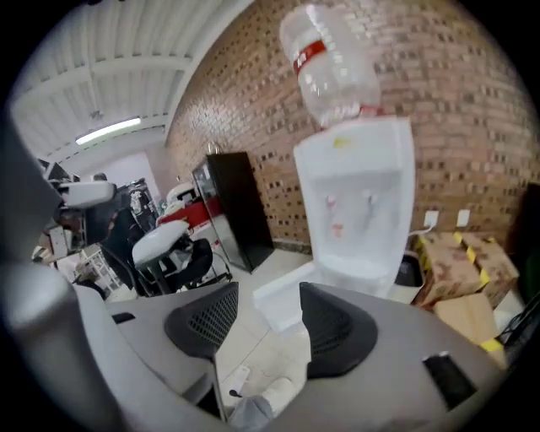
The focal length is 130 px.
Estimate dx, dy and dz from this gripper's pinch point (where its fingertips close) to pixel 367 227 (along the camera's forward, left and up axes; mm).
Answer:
(193, -265, 28)

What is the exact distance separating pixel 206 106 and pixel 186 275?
170.4 cm

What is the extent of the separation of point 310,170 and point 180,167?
2.933 m

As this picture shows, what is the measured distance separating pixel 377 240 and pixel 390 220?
0.235ft

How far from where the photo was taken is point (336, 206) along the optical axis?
33.9 centimetres

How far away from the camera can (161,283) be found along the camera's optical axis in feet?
1.578

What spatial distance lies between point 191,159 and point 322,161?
221.6 cm

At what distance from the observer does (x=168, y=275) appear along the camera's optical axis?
53.2cm

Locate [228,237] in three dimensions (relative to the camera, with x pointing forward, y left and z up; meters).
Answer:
(1.089, 0.395, -0.173)

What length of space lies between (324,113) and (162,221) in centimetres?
136.5

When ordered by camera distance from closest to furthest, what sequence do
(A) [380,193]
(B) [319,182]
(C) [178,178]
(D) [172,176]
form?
(A) [380,193] < (B) [319,182] < (C) [178,178] < (D) [172,176]

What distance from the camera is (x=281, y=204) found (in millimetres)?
1132

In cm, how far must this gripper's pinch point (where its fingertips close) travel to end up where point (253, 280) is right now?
107.8

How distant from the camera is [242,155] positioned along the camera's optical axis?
1036mm

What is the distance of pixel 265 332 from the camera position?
24.31 inches

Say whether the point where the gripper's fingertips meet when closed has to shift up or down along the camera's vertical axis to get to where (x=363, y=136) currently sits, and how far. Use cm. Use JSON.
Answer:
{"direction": "up", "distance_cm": 22.7}

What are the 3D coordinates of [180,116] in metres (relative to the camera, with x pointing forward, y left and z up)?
(1.482, 1.524, 1.683)

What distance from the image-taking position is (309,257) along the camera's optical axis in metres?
1.134

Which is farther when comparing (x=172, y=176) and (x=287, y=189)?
(x=172, y=176)

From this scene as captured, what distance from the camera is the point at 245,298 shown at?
2.944 feet

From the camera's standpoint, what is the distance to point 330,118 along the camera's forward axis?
1.028 feet

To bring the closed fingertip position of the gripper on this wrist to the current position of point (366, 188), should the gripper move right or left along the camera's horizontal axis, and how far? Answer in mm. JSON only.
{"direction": "right", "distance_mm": 228}

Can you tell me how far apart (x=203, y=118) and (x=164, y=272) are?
1.670 m

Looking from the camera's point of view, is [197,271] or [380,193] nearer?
[380,193]

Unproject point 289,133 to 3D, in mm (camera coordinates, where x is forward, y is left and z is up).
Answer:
(796, -120, 594)

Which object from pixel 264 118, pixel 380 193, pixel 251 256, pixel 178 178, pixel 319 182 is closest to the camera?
pixel 380 193
